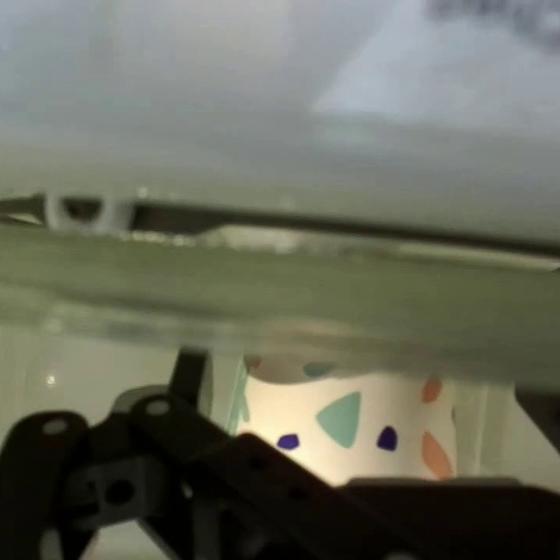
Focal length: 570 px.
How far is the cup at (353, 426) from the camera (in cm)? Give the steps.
Physical size ~ 6.2 cm
Edges: (232, 411), (456, 439)
Size in pixels = sqrt((456 - 232)**2 + (439 - 411)**2) = 226 px
Depth = focal length * physical size / size in pixels = 570 * 6.2 / 226 = 15.6 cm
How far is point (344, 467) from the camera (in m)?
0.14
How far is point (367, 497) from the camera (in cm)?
8.9
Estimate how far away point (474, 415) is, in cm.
34.5
